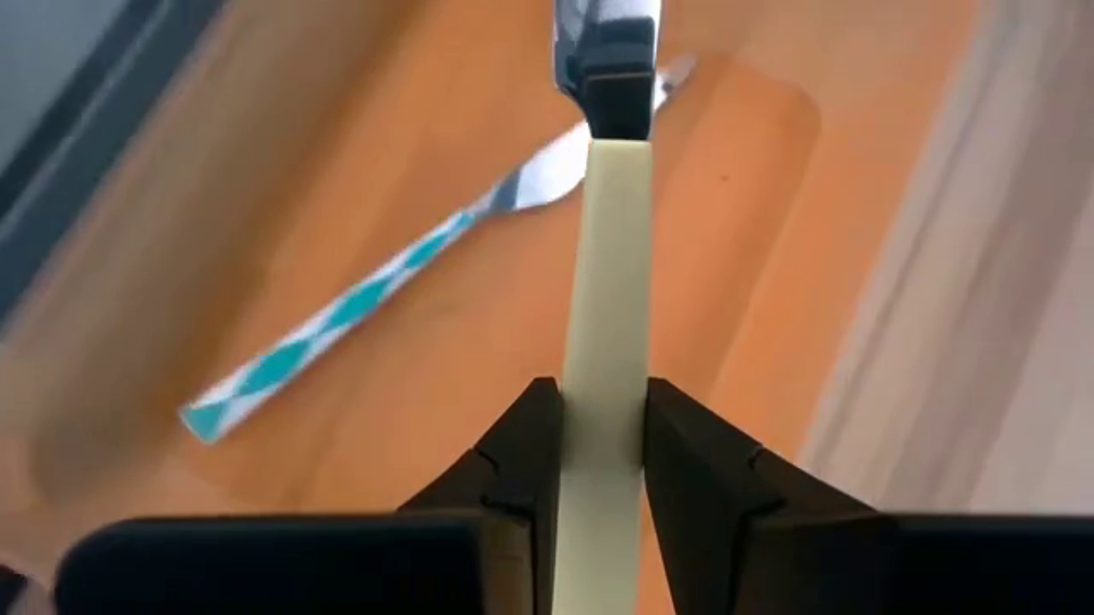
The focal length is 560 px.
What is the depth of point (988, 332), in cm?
20.1
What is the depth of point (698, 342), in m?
0.20
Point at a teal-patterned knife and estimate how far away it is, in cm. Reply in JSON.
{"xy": [544, 180], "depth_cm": 20.6}
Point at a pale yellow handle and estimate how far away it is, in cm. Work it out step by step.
Pixel: (605, 368)
Edges: (563, 376), (645, 380)
Size in the image = sqrt((645 - 563)**2 + (380 - 376)**2) = 82 px
Real size ~ 1.4 cm
Depth = focal length * real size / size in the image = 560 * 1.4 / 82 = 9.6 cm
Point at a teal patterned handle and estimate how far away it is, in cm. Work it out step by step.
Pixel: (217, 410)
Edges: (191, 431), (473, 224)
Size in the image = sqrt((473 - 191)**2 + (431 - 224)**2) = 350 px
Real size ~ 11.8 cm
Depth = focal length * real size / size in the image = 560 * 11.8 / 350 = 18.9 cm
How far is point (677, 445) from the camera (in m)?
0.08
